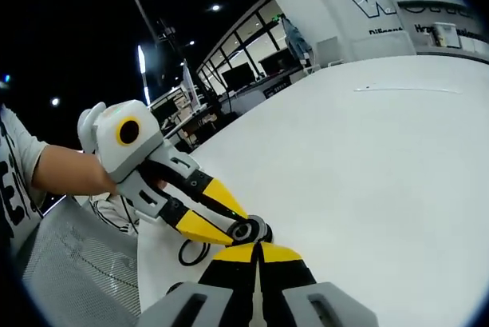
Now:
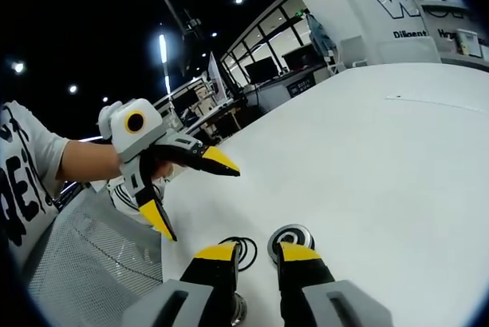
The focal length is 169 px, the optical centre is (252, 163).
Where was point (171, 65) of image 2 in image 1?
[148, 75]
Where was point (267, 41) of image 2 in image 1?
[244, 47]
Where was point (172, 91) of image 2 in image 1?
[152, 102]
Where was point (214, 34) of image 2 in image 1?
[191, 43]
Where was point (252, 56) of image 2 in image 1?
[229, 63]
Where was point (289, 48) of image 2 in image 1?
[265, 53]
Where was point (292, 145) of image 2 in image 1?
[258, 144]
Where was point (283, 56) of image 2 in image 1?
[260, 61]
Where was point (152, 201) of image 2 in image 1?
moved
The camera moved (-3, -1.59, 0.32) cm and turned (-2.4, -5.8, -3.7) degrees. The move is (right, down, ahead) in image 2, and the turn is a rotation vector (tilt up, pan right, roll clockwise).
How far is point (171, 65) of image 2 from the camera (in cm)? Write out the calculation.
Match in image 1: (148, 75)
Lens distortion: too large to triangulate
Depth ≈ 324.8 cm
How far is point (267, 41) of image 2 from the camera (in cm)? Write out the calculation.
Match in image 1: (244, 47)
Lens distortion: too large to triangulate
Depth ≈ 330.2 cm
